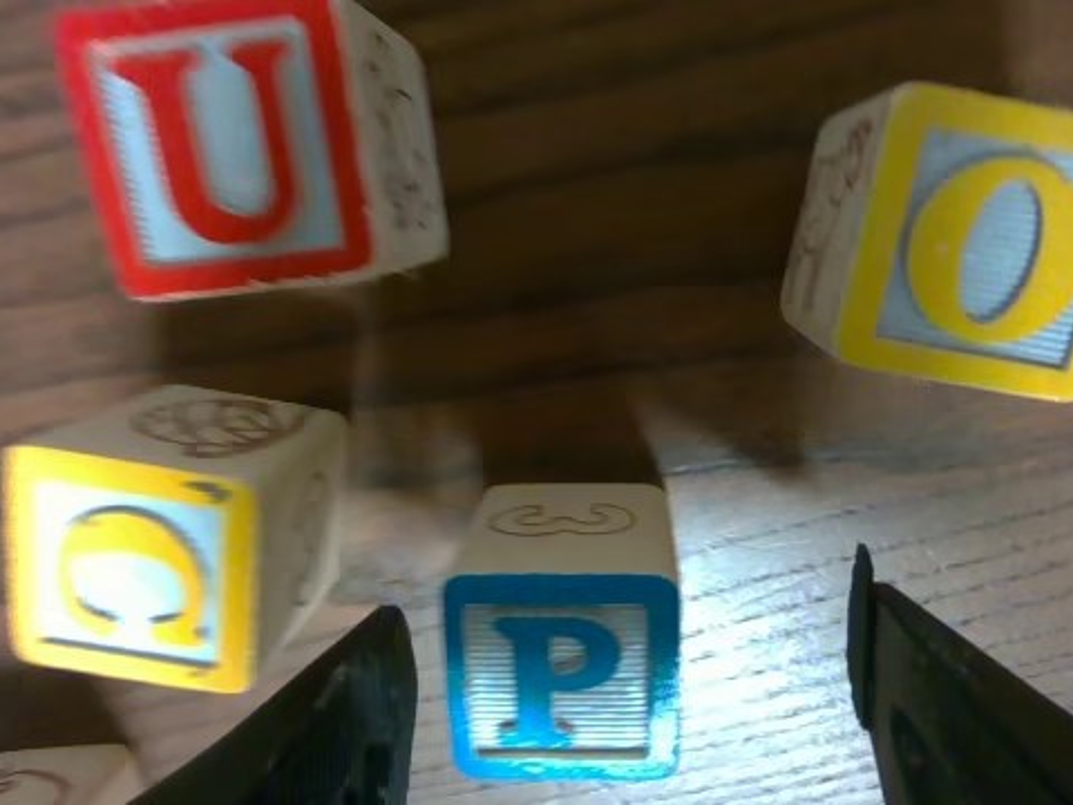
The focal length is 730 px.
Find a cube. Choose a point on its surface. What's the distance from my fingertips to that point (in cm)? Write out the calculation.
Where the fingertips would meet: pixel (617, 666), depth: about 9.5 cm
Cube: pixel (980, 197), depth: about 7.6 cm
Ahead = object depth - fingertip depth = 7.6 - 9.5 = -1.9 cm
Right of the fingertips: about 3.8 cm
Down from the fingertips: about -5.6 cm
Straight-line distance = sqrt(ahead^2 + right^2 + down^2) = sqrt((-1.9)^2 + 3.8^2 + (-5.6)^2) = 7.0 cm
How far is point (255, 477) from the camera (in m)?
0.087
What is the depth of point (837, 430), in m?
0.113
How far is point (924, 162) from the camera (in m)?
0.075
